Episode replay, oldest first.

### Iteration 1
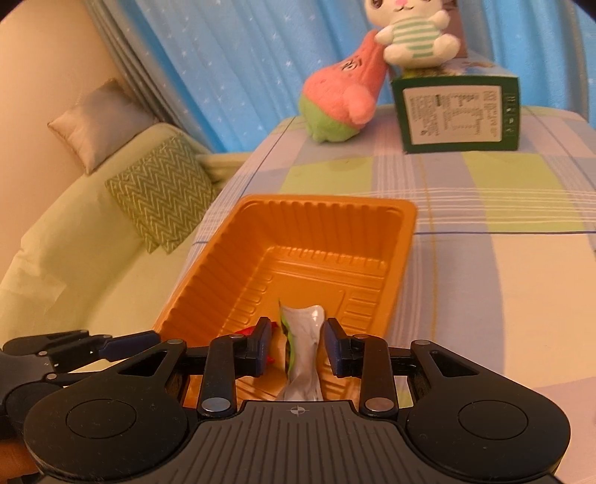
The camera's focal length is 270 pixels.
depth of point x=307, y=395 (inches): 8.5
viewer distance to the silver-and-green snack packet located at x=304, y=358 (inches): 9.1
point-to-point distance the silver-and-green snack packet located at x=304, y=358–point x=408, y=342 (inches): 3.7

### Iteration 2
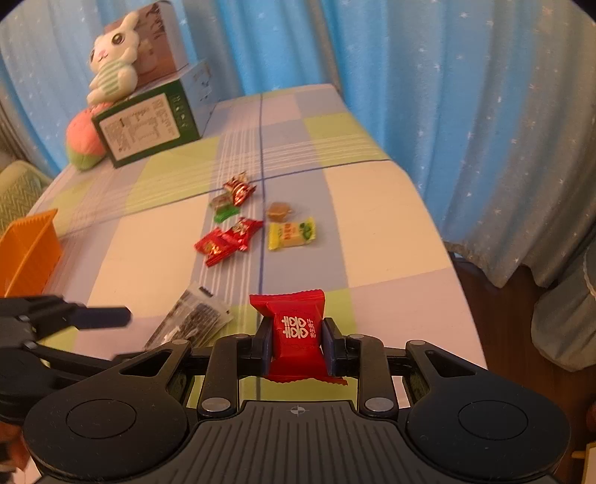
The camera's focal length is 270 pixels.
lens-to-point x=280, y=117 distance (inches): 18.2
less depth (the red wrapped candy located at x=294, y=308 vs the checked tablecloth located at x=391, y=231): red wrapped candy
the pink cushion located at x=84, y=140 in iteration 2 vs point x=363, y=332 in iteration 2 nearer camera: point x=363, y=332 in iteration 2

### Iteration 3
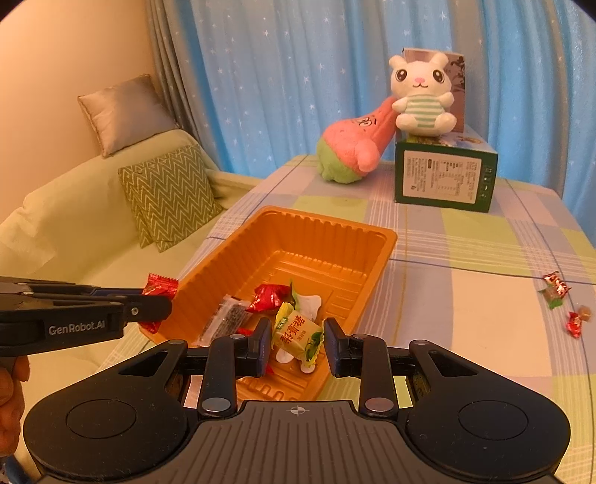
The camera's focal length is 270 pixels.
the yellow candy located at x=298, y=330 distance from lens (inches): 5.4
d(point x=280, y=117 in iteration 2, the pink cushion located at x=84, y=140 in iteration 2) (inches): 16.9
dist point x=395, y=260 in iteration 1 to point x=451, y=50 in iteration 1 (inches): 12.8

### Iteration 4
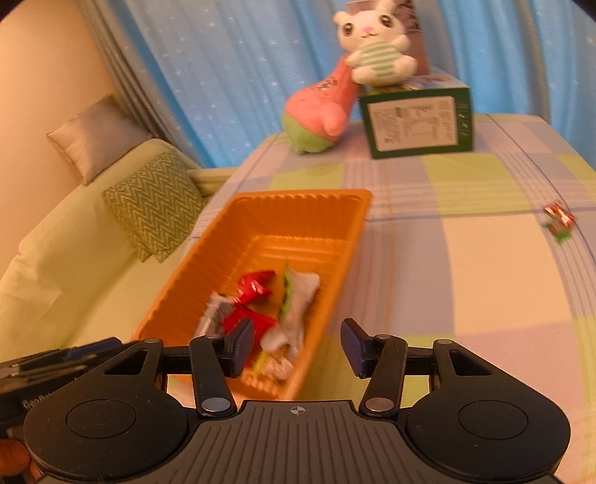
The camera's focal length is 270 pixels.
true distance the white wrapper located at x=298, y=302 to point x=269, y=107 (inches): 35.6
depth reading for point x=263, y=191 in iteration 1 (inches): 18.2

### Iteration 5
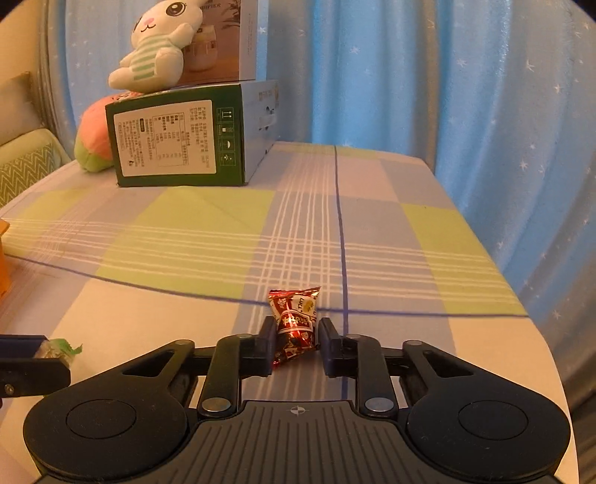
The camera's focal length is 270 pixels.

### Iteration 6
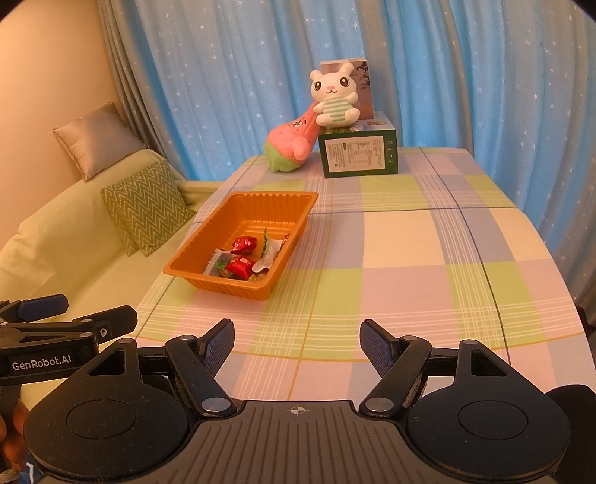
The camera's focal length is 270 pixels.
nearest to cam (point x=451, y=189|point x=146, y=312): point x=146, y=312
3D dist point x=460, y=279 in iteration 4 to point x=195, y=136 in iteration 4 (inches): 54.2
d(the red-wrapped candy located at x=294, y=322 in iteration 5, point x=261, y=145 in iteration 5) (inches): 12.5
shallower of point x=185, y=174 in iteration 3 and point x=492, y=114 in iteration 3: point x=492, y=114 in iteration 3
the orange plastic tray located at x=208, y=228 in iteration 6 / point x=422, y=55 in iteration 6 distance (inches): 35.4
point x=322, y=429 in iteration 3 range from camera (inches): 1.9
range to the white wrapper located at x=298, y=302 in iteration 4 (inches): 11.5
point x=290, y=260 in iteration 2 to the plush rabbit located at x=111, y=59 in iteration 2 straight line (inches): 19.9
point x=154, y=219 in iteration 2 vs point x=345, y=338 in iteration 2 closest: point x=345, y=338 in iteration 2
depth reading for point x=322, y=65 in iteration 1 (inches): 26.2
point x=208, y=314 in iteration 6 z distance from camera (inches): 17.5
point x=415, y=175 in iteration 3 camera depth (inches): 18.8
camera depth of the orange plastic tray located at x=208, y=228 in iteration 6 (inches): 21.6
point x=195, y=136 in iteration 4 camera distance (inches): 49.7
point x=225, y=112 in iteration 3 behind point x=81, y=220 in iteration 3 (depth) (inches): 10.4
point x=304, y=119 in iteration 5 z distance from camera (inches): 20.5
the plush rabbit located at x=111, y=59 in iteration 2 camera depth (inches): 13.0
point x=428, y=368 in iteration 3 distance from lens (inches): 2.7
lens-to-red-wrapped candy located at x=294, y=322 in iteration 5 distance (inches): 5.4
